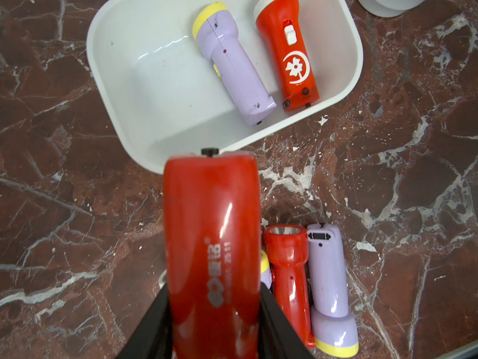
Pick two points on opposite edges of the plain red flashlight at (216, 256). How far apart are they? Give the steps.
Real size ≈ 3.4 cm
Edge pixels: (165, 258), (260, 255)
Size in the image = √((260 - 165)² + (258 - 255)²) = 95 px
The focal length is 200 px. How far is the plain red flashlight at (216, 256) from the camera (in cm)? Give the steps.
Depth = focal length × real size / size in the image = 200 × 3.4 / 95 = 7.2 cm
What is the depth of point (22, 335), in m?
0.225
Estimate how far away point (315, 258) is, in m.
0.221
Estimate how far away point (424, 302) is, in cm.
25.4
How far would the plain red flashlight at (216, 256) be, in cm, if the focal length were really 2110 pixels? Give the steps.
Depth = focal length × real size / size in the image = 2110 × 3.4 / 95 = 75.5 cm
